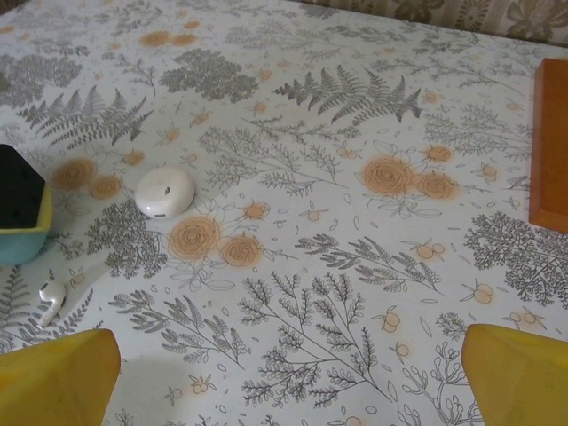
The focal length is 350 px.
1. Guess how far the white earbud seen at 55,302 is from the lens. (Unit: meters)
about 0.247 m
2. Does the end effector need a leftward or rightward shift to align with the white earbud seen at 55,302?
left
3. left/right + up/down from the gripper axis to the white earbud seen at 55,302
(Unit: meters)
left by 0.167 m, down by 0.091 m
